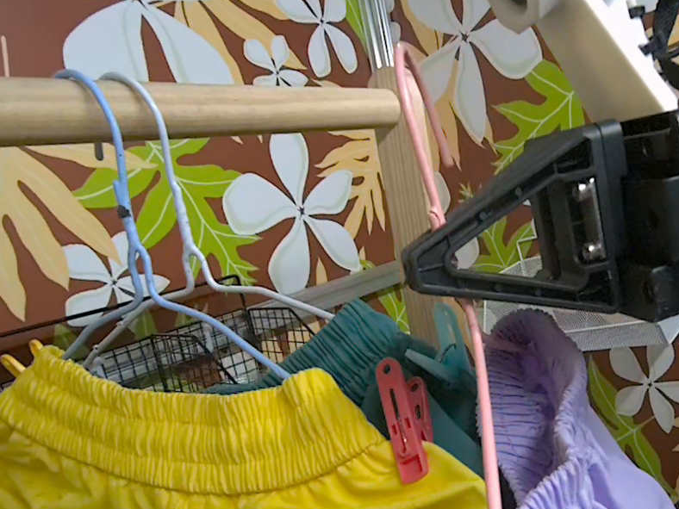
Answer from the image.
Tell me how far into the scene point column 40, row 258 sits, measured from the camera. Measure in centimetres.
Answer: 65.7 centimetres.
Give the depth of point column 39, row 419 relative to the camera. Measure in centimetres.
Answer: 38.4 centimetres.
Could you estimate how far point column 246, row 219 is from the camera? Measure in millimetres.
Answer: 815 millimetres.
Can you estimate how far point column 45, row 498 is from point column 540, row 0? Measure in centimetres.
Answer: 36.7 centimetres.
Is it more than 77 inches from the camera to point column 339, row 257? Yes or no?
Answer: No.
